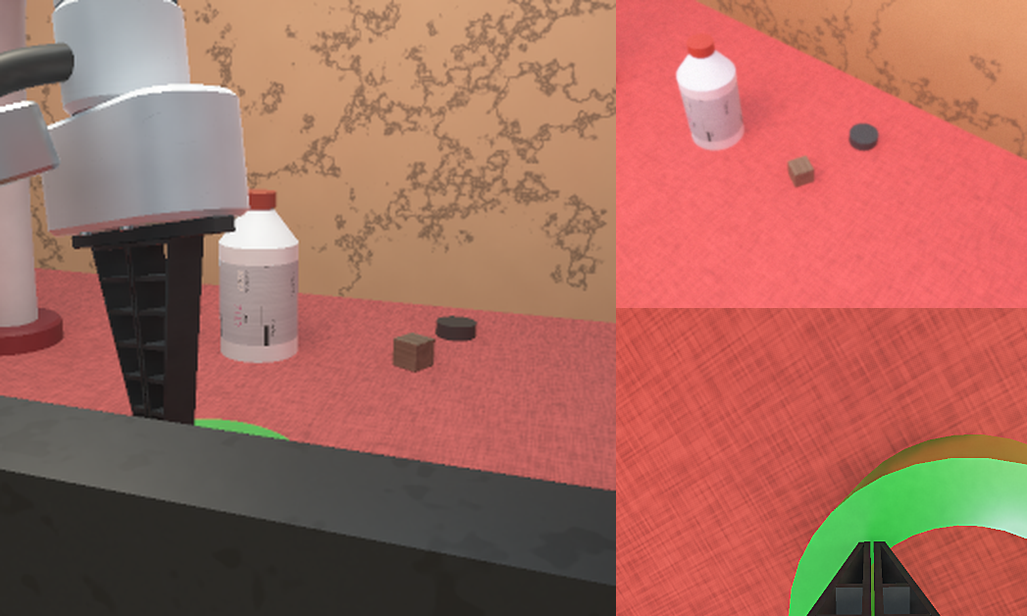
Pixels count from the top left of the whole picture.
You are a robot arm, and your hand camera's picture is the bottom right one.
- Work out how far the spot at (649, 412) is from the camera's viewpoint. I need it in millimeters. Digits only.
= 213
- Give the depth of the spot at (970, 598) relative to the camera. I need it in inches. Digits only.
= 7.3
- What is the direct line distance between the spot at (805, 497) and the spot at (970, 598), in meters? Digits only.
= 0.079
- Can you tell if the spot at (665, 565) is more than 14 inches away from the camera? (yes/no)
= No.
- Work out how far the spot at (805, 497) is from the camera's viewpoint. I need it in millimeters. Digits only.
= 199
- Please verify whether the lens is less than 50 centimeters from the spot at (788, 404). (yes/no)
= Yes.
